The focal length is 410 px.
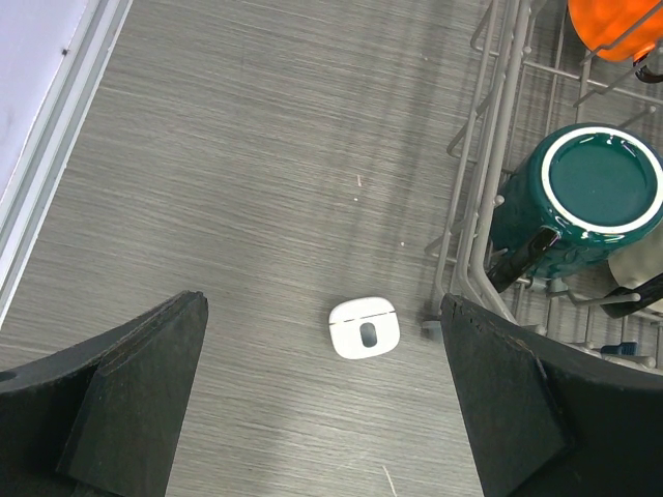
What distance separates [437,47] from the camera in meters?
0.392

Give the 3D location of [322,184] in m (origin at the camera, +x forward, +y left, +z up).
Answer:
(0.352, 0.008, 0.057)

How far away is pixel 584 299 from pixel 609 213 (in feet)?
0.350

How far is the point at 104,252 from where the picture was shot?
0.324m

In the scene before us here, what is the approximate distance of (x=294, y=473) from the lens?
0.994 feet

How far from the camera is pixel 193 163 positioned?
34.6 centimetres

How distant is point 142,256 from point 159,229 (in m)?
0.025

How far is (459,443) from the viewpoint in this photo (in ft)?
1.042

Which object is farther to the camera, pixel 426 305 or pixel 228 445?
pixel 426 305

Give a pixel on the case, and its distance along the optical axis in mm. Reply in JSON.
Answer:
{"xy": [364, 327], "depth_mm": 307}

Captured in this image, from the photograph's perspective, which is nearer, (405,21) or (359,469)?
(359,469)

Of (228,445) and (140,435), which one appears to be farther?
(228,445)

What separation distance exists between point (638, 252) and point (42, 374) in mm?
344

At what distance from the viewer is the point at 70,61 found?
38.3cm

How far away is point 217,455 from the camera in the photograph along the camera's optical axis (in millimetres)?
301

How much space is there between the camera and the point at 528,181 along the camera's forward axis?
9.84 inches

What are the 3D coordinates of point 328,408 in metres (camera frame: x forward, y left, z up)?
(0.315, 0.003, -0.122)

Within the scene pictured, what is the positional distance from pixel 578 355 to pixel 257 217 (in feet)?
0.931
